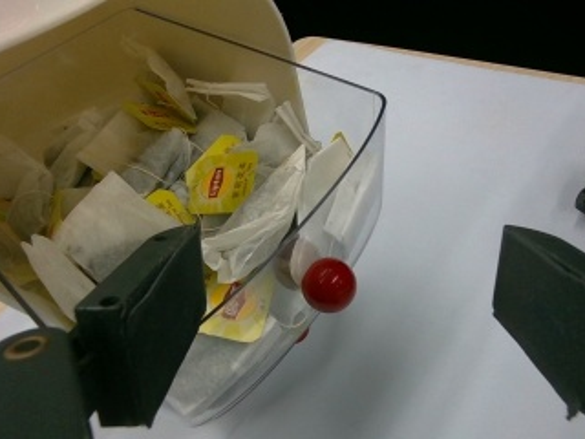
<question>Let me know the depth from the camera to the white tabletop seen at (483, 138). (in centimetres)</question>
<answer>34.3 centimeters</answer>
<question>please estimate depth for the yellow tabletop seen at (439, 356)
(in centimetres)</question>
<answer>not visible</answer>
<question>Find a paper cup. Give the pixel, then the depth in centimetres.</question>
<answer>paper cup not visible</answer>
